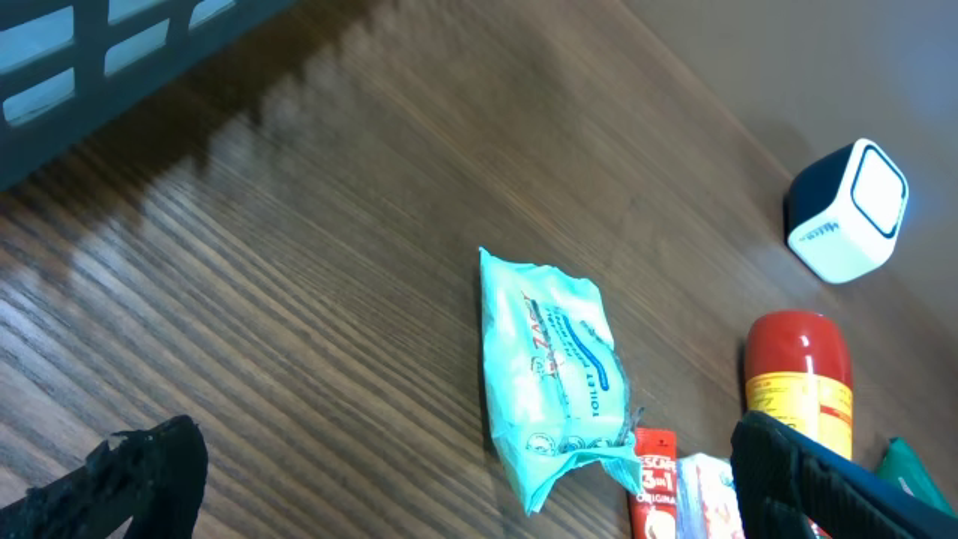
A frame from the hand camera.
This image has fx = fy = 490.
Gripper needs to go left or right to reach the teal packet seen at (557,382)? -> right
How far must the jaws travel forward to reach the level of the teal packet seen at (557,382) (inches)? -> approx. 3.8 inches
